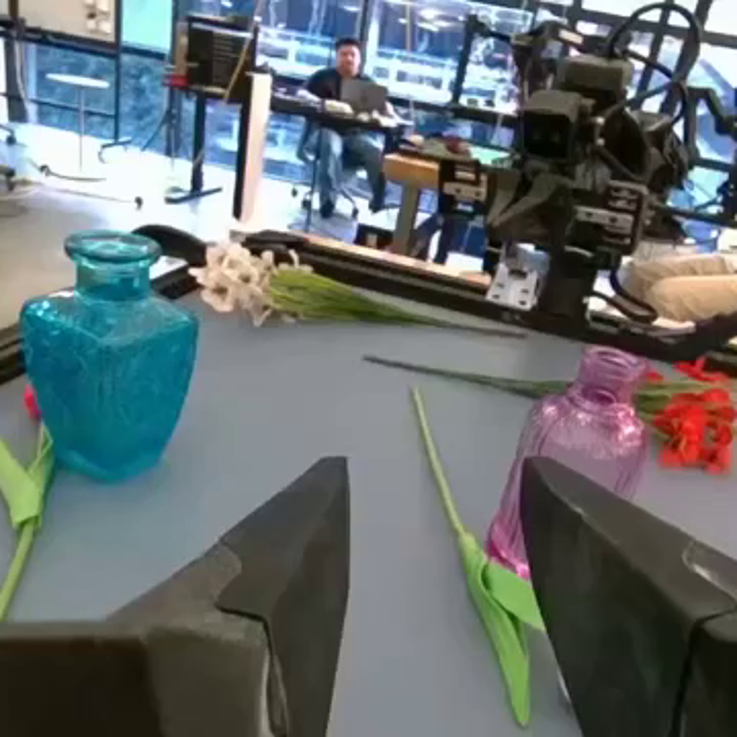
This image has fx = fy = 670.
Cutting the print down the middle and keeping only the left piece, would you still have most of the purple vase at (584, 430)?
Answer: no
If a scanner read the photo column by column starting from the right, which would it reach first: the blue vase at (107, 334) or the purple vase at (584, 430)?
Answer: the purple vase
